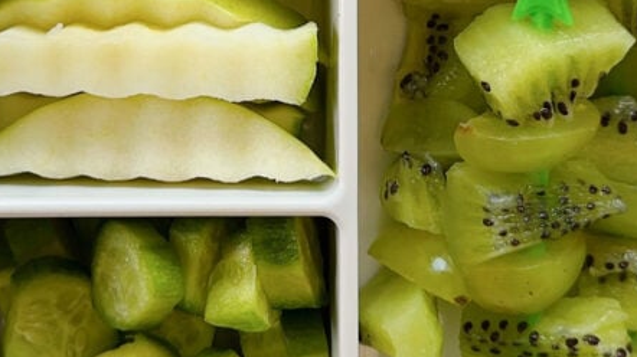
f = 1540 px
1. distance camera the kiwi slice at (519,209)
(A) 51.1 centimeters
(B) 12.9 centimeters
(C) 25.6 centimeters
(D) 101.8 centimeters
C
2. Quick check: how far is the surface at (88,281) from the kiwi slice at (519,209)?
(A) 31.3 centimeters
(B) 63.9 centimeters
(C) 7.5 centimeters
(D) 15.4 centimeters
C
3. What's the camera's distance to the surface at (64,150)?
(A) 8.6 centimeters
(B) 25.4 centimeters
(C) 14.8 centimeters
B
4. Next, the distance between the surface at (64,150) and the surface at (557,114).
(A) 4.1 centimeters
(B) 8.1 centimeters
B
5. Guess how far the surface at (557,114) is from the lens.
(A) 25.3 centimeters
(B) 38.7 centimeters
A
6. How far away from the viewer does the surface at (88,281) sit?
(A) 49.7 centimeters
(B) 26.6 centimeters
B
